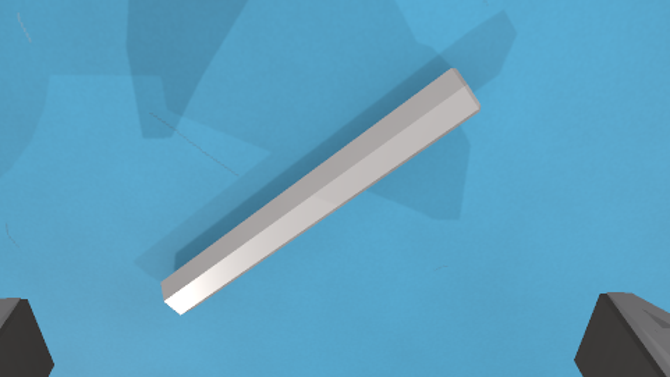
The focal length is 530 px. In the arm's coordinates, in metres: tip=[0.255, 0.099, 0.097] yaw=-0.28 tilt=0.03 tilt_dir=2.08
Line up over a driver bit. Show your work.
Driver bit: pixel (325, 189)
Going straight down, the gripper lands at: (314, 246)
Gap right in the image ≈ 0.001 m
Gap up in the image ≈ 0.017 m
Image right, in the arm's axes = (cos(yaw), sin(yaw)) = (cos(-0.28), sin(-0.28)) = (0.961, -0.276)
Image up, in the arm's axes = (-sin(yaw), cos(yaw)) = (0.276, 0.961)
Move = gap right · image right + gap up · image up = 0.001 · (0.961, -0.276) + 0.017 · (0.276, 0.961) = (0.006, 0.016) m
Target = tip + move = (0.255, 0.099) + (0.006, 0.016) = (0.261, 0.115) m
Length of the move = √(0.006² + 0.016²) = 0.017 m
Lined up to begin with (within 0.02 m)? 0.017 < 0.02, so yes
